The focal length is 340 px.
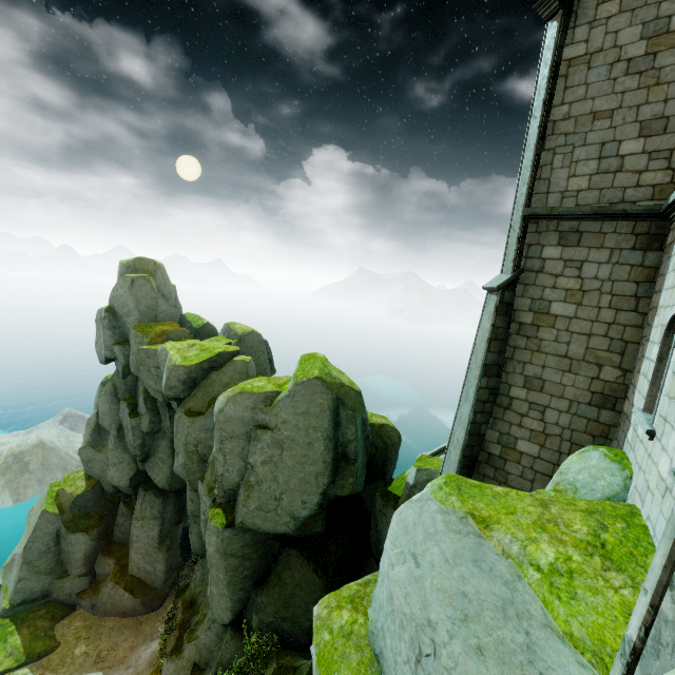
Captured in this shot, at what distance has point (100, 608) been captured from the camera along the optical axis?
1917cm

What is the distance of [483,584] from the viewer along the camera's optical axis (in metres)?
4.47

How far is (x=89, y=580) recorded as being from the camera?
20125 mm

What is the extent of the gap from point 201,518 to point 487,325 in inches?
495

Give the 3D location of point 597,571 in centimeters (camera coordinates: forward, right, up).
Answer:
(418, 322, -289)

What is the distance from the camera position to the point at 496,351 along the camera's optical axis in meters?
9.65

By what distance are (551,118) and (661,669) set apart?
10753mm

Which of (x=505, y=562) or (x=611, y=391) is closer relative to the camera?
(x=505, y=562)

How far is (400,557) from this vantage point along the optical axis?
5926 millimetres

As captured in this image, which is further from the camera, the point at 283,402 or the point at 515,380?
the point at 283,402

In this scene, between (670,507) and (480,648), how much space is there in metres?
3.00

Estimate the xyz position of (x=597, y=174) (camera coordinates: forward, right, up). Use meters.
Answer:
(8.22, 6.33, 3.97)

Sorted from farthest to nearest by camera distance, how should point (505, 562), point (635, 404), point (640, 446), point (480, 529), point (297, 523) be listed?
point (297, 523), point (635, 404), point (640, 446), point (480, 529), point (505, 562)

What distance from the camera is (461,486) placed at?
19.8 ft

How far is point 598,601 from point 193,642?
53.1 ft

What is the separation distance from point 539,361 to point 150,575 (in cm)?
2388

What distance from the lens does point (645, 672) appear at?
1.92 meters

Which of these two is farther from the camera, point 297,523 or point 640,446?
point 297,523

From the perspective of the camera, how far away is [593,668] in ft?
10.6

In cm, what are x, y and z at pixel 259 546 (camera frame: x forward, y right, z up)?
(1134, -261, -704)

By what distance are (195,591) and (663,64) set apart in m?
24.3

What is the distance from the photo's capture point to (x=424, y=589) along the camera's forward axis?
5.14 metres

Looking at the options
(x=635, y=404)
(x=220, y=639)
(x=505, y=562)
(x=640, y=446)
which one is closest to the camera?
(x=505, y=562)
